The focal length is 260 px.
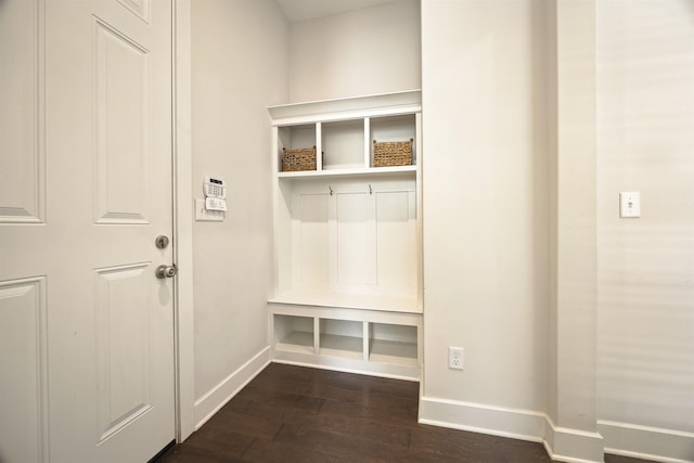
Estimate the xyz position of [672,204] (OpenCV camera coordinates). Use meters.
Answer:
(1.53, -0.13, 1.21)

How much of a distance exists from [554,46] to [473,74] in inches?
14.0

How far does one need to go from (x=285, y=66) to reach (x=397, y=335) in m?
2.65

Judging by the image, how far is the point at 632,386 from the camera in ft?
4.10

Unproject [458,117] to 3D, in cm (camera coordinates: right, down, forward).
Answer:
(61, -62, 141)

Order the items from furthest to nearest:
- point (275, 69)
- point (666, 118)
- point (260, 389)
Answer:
point (275, 69) > point (260, 389) > point (666, 118)

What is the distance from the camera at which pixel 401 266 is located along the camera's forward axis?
7.25 ft

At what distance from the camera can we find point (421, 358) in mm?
1823

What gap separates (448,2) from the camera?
4.64 ft

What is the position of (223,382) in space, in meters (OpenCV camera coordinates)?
(-0.77, 0.94, 1.60)

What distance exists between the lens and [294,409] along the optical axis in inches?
60.8

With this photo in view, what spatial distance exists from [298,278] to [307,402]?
1.07 metres

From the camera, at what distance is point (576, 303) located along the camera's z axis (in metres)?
1.22

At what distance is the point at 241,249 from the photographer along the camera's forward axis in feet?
5.81

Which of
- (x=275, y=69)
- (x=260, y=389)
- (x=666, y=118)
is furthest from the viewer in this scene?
(x=275, y=69)

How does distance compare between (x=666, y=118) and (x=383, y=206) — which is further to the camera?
(x=383, y=206)

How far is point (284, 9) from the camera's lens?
2.30 metres

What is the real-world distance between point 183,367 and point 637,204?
7.73 feet

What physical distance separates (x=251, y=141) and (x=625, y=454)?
9.03 ft

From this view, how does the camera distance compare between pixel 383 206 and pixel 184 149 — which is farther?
pixel 383 206

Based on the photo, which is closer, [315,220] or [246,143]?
[246,143]

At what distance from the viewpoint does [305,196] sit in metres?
2.42

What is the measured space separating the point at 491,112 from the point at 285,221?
1.72m
